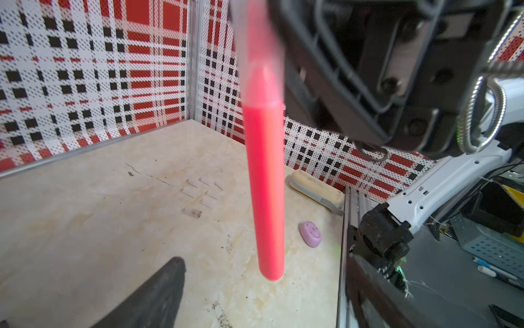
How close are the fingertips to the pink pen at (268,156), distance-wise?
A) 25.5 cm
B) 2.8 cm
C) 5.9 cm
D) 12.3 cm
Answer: C) 5.9 cm
